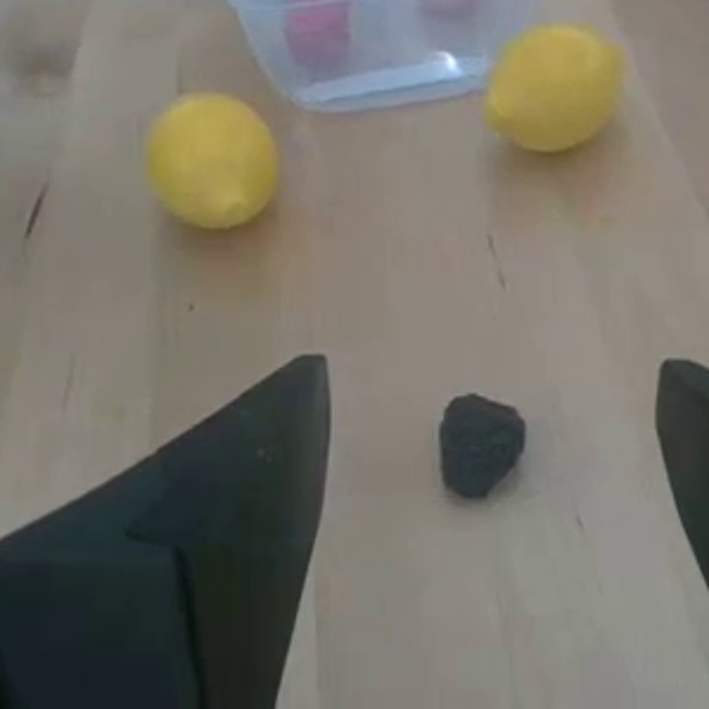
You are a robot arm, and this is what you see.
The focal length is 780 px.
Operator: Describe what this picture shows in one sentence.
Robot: A dark two-fingered gripper hovers over a light wooden surface with a small dark, bumpy object between its fingers, while two yellow lemons and a clear container with pinkish-red items sit farther away.
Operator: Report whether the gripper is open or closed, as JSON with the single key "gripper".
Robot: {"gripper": "open"}
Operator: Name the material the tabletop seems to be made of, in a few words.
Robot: Light-coloured wood
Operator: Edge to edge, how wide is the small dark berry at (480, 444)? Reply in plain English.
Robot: Probably around 2.3 centimetres.
